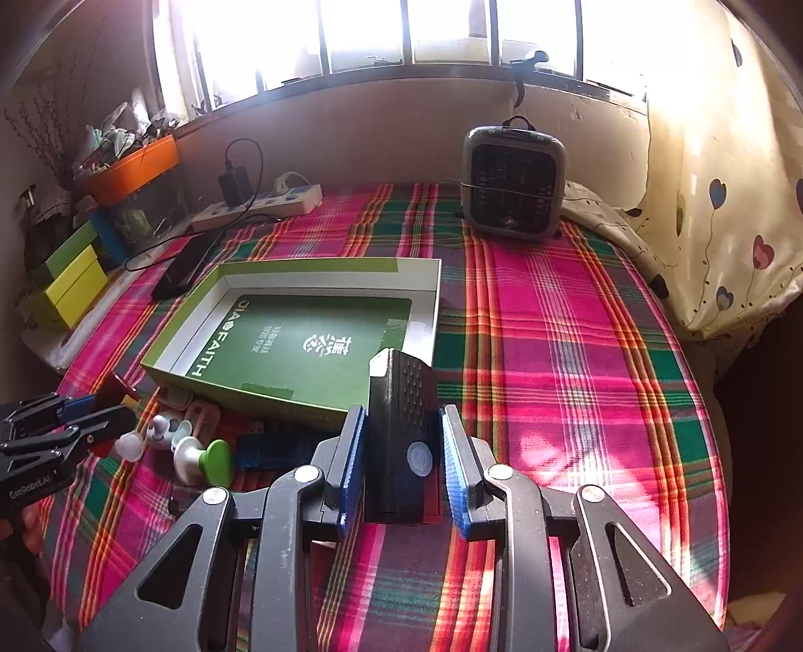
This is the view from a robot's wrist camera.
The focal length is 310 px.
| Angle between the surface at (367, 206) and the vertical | 90 degrees |
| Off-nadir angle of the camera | 45 degrees |
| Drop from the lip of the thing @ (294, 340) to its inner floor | 32 mm |
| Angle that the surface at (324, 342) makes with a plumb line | 90 degrees |
